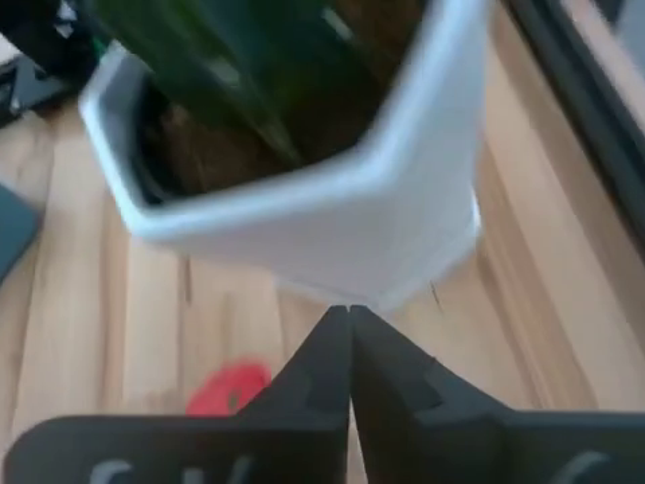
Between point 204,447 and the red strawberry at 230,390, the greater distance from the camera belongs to the red strawberry at 230,390.
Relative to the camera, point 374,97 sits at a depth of 12.9cm.
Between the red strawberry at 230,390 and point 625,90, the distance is 23.7cm.
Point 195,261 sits 28.9cm from the camera.
